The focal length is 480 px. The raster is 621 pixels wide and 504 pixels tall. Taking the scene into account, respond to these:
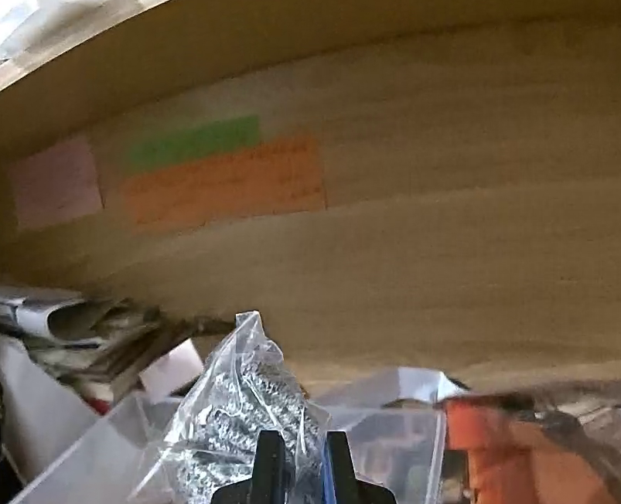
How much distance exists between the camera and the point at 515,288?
378 millimetres

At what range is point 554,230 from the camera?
1.169 feet

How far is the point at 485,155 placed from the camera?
36.0cm

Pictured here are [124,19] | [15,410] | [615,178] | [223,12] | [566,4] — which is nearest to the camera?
[124,19]

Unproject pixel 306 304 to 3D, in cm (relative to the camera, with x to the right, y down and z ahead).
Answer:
(-0.4, 4.9, 43.9)

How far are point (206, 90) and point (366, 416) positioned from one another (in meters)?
0.31

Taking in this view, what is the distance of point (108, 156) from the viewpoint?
0.46 m

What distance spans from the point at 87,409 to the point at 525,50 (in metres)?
0.49

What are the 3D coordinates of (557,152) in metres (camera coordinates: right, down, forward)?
(0.195, -0.086, 0.340)

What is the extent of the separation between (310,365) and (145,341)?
0.540 ft

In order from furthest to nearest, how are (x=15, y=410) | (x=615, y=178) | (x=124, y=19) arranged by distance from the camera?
(x=15, y=410), (x=615, y=178), (x=124, y=19)

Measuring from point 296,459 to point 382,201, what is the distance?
0.30 meters

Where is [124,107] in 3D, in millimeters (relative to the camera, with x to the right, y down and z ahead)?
(-173, -143, 416)

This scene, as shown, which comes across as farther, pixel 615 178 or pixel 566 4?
pixel 615 178

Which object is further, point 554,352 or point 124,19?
point 554,352

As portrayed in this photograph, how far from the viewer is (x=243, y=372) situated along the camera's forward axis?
0.449ft

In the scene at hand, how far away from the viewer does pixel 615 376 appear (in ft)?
1.18

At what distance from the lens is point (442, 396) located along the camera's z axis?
16.19 inches

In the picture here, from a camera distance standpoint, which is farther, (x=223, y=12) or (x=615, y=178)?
(x=615, y=178)

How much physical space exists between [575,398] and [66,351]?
1.557 ft

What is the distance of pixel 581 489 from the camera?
0.27 meters

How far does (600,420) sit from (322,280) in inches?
11.34

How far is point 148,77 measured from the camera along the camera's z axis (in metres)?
0.32
